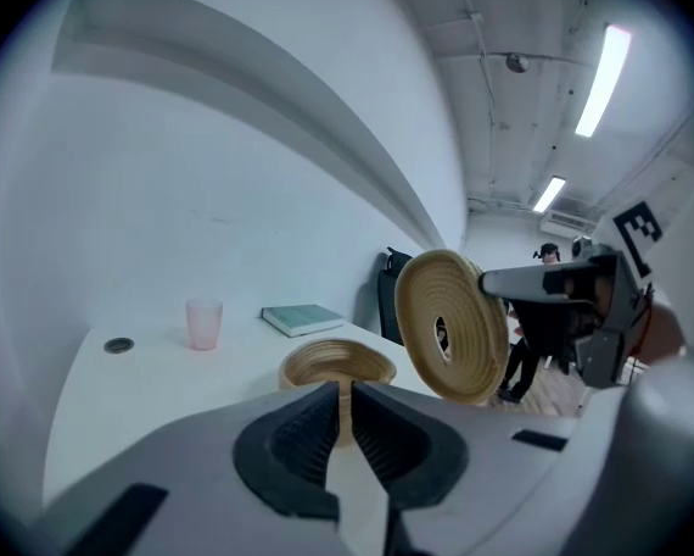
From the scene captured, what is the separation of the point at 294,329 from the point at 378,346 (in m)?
0.276

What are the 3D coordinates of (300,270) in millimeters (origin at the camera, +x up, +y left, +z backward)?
(31, 180, -690)

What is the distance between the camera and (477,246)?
161.61 inches

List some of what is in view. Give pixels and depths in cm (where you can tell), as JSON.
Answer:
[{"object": "box", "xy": [347, 390]}, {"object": "lid", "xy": [451, 326], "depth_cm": 21.7}]

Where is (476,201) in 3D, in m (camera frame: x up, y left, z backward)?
(1.887, -3.153, -3.816)

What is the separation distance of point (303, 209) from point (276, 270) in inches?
9.51

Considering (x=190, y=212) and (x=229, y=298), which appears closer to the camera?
(x=190, y=212)

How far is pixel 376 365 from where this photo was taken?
0.316m

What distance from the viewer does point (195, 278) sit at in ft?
1.320

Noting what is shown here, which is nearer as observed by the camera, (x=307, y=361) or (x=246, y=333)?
(x=307, y=361)

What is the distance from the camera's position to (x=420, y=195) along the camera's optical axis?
1106 mm

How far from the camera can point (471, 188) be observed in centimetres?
348.2

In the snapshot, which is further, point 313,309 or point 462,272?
point 313,309

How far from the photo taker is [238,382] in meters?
0.269

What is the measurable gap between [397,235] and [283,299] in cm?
100.3

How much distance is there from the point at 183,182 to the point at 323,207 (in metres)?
0.488

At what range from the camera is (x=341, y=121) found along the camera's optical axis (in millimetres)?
552

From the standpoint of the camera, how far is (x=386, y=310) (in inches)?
39.67
